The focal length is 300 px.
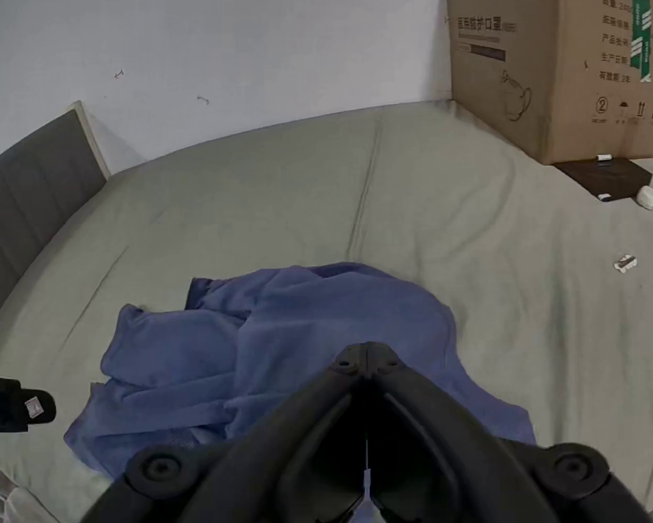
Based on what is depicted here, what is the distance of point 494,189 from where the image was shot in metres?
0.454

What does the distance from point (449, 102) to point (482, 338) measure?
0.932 m

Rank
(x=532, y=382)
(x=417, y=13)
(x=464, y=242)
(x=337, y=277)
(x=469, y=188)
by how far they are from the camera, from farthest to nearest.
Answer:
(x=417, y=13)
(x=469, y=188)
(x=464, y=242)
(x=337, y=277)
(x=532, y=382)

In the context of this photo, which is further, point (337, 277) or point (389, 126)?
point (389, 126)

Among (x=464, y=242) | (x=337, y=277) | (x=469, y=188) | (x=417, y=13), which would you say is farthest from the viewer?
(x=417, y=13)

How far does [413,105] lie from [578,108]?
0.613 meters

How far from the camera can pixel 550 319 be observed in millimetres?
262

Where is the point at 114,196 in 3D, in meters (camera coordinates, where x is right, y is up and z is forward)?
(-0.747, 0.198, 0.857)

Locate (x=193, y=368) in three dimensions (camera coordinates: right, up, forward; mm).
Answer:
(-153, -124, 308)

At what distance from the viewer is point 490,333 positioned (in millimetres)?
277

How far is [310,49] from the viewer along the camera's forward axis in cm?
84.3

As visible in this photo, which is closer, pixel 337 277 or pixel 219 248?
pixel 337 277

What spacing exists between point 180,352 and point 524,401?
37.2cm

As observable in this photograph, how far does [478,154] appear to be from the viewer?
0.562m

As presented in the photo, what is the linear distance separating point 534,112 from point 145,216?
945 mm

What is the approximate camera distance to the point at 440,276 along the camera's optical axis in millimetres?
348

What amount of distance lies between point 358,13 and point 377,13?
64 mm

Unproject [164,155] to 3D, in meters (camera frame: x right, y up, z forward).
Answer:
(-0.673, 0.405, 1.055)

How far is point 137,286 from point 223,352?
0.265 m

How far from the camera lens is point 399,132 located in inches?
28.51

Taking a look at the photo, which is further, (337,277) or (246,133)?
(246,133)

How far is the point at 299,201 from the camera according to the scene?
1.791 feet

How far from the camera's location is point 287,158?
715mm
